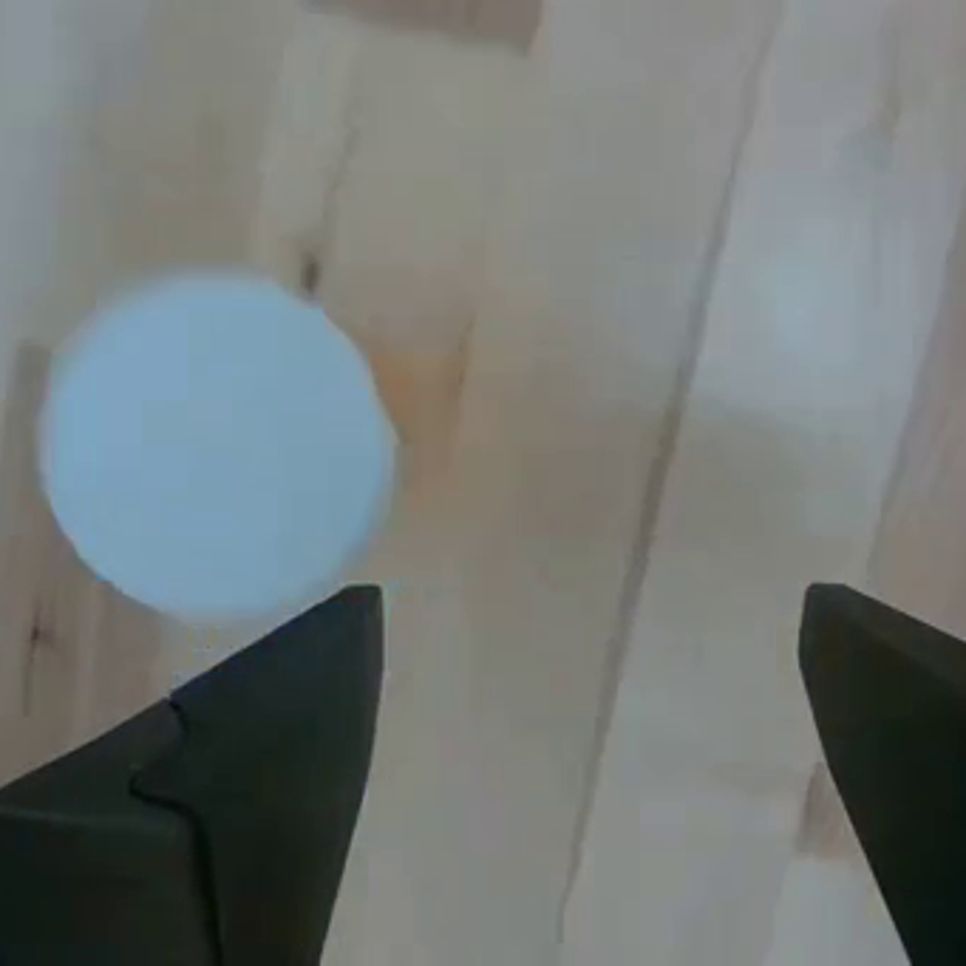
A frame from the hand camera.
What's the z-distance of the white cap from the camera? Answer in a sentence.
From the look of it, the white cap is 4.6 inches from the camera.

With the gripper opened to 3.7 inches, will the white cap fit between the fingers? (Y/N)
Y

